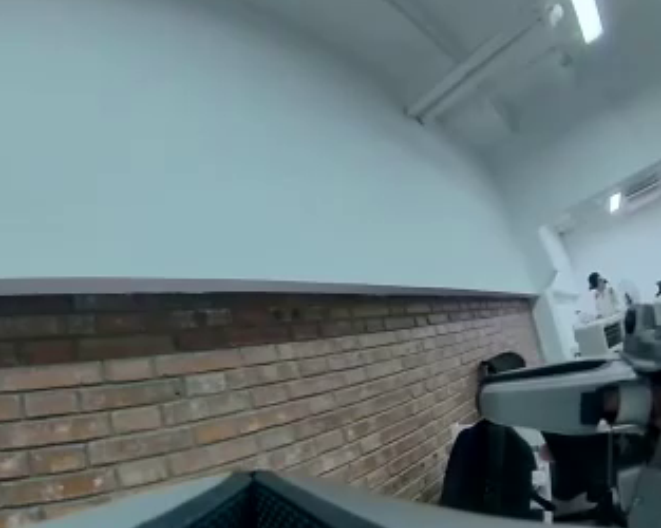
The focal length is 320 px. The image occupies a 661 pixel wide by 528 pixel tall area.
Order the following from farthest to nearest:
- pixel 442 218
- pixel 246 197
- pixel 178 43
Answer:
pixel 442 218 → pixel 178 43 → pixel 246 197

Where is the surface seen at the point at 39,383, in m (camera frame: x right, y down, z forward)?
(-0.573, 0.225, 0.431)

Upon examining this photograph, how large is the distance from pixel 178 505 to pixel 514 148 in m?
4.26

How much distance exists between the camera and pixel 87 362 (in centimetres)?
52.1

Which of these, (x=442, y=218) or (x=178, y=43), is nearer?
(x=178, y=43)

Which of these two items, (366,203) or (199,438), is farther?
(366,203)

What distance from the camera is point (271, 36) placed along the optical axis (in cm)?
149.4

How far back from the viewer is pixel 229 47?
1188mm

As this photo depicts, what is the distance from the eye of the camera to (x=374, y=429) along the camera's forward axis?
1017 millimetres

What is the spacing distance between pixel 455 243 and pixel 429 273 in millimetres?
479

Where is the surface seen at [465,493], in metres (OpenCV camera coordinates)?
(0.494, 0.723, 0.905)

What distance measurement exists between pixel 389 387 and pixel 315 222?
0.66 m

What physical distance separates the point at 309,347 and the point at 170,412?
478mm

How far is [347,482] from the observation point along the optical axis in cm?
84.9

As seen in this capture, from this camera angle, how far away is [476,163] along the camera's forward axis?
10.628ft

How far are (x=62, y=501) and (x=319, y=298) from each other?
929 mm

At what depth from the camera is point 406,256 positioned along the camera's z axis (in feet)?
4.42

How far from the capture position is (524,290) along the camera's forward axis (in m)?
2.68

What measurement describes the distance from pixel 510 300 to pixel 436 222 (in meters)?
1.46

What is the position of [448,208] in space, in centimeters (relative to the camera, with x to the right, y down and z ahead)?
(71.7, -34.3, 199.8)

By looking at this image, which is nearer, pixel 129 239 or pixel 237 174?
pixel 129 239

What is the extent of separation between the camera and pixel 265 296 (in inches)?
36.72

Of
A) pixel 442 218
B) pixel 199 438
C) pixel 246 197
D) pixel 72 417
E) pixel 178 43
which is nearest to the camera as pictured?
pixel 72 417
